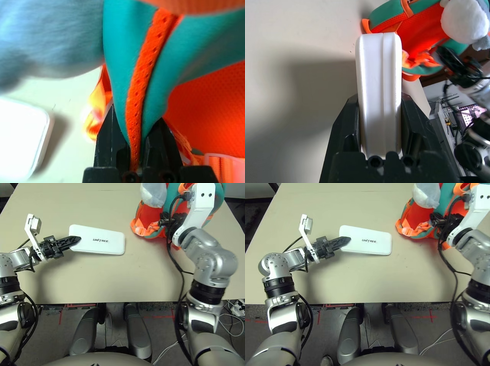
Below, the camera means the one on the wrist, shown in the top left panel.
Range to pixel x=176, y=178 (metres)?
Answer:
0.061 metres
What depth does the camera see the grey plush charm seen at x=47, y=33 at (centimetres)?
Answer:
6.2 centimetres
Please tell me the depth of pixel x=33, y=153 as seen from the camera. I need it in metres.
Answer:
0.244 metres
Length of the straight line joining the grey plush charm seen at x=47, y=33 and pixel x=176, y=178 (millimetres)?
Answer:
72 millimetres
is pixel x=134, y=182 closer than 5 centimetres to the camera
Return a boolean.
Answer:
False
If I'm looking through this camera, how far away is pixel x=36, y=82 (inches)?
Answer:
13.3 inches
